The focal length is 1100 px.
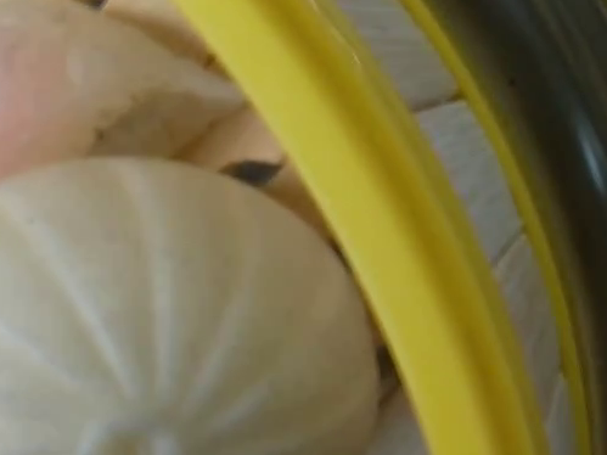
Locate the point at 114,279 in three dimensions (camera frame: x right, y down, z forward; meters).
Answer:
(-0.016, 0.005, 0.101)

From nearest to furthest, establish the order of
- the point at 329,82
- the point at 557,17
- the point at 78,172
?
the point at 329,82
the point at 78,172
the point at 557,17

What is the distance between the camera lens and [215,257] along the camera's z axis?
0.104 meters

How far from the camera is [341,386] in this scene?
4.26 inches

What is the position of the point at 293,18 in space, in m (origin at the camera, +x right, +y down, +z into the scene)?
(-0.001, -0.015, 0.083)

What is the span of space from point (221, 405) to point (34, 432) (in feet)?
0.052

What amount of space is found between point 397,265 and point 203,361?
24 millimetres

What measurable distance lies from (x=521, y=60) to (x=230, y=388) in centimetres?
6.5

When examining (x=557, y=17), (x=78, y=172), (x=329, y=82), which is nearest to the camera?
(x=329, y=82)

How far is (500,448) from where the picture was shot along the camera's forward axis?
0.087m

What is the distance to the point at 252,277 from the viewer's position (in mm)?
105

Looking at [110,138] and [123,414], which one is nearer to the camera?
[123,414]

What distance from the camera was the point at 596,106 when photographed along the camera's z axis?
0.139 metres

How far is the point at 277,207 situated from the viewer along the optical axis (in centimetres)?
11.1

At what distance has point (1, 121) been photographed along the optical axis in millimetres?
117

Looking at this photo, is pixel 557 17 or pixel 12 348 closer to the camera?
pixel 12 348

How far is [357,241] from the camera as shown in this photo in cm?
8.5

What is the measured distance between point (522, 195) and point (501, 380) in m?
0.050

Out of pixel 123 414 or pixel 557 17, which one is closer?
pixel 123 414

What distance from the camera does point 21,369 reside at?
0.101 m

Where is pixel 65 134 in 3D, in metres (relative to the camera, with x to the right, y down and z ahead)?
(-0.024, -0.009, 0.118)
